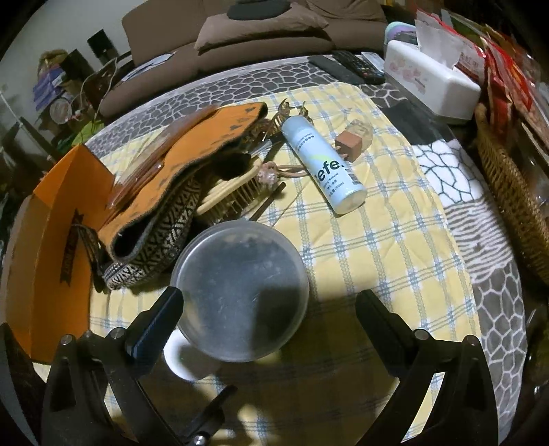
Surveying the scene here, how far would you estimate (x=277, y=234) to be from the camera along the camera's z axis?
4.69 inches

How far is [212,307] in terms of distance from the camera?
10.9 centimetres

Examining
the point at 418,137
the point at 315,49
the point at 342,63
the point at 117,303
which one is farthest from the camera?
the point at 315,49

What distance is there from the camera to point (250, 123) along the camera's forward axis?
0.204 meters

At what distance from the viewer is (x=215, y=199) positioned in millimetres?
171

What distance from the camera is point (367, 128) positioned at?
20.2 cm

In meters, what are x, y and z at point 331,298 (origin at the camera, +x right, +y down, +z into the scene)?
(0.049, 0.056, 0.154)

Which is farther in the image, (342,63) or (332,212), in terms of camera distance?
(342,63)

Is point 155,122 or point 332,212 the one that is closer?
point 332,212

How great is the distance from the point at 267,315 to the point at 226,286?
0.091 feet

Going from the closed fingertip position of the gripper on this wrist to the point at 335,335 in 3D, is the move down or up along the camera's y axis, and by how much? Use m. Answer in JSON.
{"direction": "down", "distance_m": 0.045}

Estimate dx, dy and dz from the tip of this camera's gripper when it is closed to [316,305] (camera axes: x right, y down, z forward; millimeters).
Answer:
(36, 24, 25)

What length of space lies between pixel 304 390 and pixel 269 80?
1.515 feet

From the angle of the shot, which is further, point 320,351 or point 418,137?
point 418,137

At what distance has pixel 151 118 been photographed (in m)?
0.365

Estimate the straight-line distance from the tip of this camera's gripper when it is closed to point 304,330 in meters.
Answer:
0.052

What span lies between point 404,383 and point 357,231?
0.144 metres

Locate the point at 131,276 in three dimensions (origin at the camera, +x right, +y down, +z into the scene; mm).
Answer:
(-112, 40, 142)

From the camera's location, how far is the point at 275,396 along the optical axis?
0.124 m

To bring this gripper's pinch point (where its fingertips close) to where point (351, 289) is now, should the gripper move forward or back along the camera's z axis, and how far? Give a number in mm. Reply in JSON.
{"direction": "forward", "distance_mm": 25}

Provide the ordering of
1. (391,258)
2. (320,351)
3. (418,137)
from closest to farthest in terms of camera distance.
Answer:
1. (320,351)
2. (391,258)
3. (418,137)

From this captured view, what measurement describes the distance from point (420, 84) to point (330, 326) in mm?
355

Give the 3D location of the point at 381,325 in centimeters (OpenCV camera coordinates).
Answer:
(4.7, 4.2, 7.4)

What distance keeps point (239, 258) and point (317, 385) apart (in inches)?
4.53

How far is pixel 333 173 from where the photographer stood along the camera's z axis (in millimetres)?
170

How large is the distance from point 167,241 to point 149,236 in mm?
16

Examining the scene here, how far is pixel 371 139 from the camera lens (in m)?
0.210
